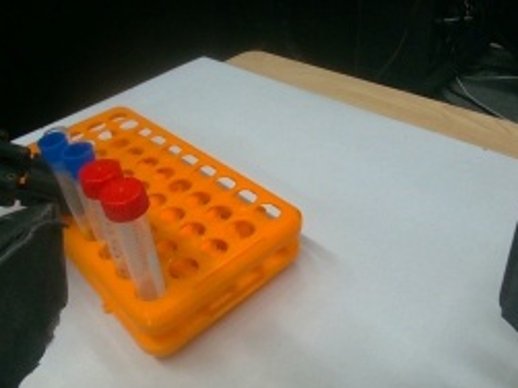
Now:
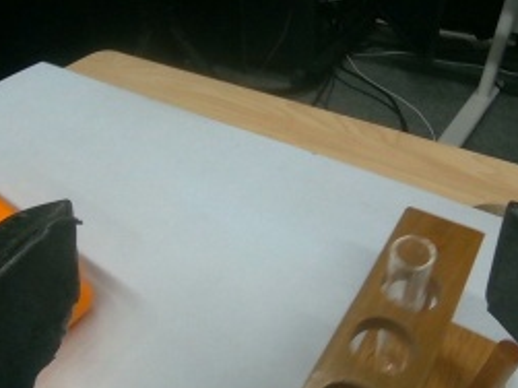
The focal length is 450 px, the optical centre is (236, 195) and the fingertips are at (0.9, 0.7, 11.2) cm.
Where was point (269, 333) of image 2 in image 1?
[466, 298]
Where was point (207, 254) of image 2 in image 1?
[394, 227]
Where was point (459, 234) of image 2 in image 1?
out of view
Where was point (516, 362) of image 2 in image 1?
out of view
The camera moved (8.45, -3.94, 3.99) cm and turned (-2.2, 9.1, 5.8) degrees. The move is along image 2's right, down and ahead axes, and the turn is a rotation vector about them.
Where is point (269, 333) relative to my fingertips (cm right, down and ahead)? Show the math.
In image 1: (466, 298)
Lens distortion: small
Without the rotation = (466, 298) rotated by (2.2, -9.1, -5.8) degrees = (388, 255)
Shift in x = 388 - 269 = 119 px
Pixels from centre = 388 - 236 = 152 px
Depth = (focal length * move right - pixels from centre * move ahead) / shift = (450 * 8.45 - 152 * 3.99) / 119 = (3802.5 - 606.48) / 119 = 3196.02 / 119 = 26.9 cm
Right of the camera = (x - centre x) * depth / focal length = (269 - 236) * 26.9 / 450 = 2.0 cm
Down from the camera = (y - centre y) * depth / focal length = (333 - 195) * 26.9 / 450 = 8.2 cm
Offset = (right, down, depth) - fingertips = (2.0, 8.2, 26.9) - (0.9, 0.7, 11.2) = (1.1, 7.5, 15.7) cm
Between the fingers? no
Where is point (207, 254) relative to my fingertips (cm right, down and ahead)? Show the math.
In image 1: (394, 227)
Lens distortion: small
Without the rotation = (394, 227) rotated by (2.2, -9.1, -5.8) degrees = (319, 197)
Shift in x = 319 - 207 = 112 px
Pixels from centre = 319 - 236 = 83 px
Depth = (focal length * move right - pixels from centre * move ahead) / shift = (450 * 8.45 - 83 * 3.99) / 112 = (3802.5 - 331.17) / 112 = 3471.33 / 112 = 31.0 cm
Right of the camera = (x - centre x) * depth / focal length = (207 - 236) * 31.0 / 450 = -2.0 cm
Down from the camera = (y - centre y) * depth / focal length = (254 - 195) * 31.0 / 450 = 4.1 cm
Offset = (right, down, depth) - fingertips = (-2.0, 4.1, 31.0) - (0.9, 0.7, 11.2) = (-2.9, 3.4, 19.8) cm
Between the fingers? no
